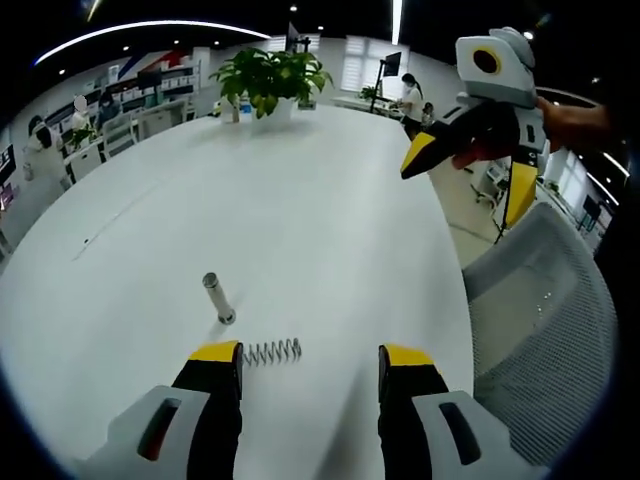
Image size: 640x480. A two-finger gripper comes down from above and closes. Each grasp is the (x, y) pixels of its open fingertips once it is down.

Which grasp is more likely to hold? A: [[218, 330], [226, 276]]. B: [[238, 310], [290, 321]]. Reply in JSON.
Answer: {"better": "A", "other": "misses"}

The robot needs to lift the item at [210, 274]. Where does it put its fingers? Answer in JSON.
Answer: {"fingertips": [[201, 309], [237, 292]]}

